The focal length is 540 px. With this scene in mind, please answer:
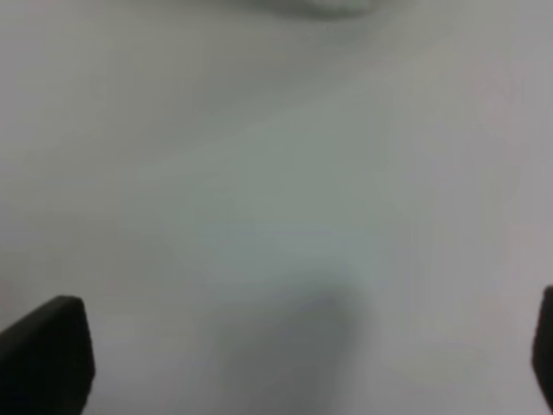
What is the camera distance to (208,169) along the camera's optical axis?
16.0 centimetres

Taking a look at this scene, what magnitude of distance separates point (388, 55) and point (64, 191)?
105 millimetres

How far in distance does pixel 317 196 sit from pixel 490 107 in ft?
0.20

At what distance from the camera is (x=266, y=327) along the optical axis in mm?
148

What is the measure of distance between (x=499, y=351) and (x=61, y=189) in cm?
13.1

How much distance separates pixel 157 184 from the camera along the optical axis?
15.9 cm

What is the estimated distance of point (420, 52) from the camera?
0.17 metres

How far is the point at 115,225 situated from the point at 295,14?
8.6cm

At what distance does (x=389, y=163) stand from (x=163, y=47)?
0.256 feet

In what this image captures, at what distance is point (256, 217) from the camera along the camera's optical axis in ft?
0.51

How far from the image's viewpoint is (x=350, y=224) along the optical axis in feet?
0.51

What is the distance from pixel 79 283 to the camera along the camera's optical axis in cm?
15.2

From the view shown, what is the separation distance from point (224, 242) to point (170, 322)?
26mm

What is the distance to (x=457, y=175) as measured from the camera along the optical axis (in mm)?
159

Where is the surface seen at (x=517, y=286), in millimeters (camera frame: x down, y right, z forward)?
(22, 67, 151)

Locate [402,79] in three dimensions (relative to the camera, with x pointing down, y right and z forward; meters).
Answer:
(-0.039, 0.039, 0.167)

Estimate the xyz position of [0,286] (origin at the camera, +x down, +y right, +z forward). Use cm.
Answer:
(2.2, -7.7, 15.2)

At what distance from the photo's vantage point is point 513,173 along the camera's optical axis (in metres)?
0.16
